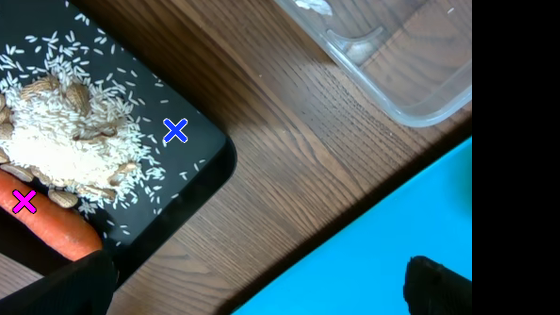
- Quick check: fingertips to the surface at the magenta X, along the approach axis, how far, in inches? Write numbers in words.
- five inches
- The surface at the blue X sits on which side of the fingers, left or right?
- left
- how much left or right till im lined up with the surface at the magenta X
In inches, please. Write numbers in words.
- left: seven inches
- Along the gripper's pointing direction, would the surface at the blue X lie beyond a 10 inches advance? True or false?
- false
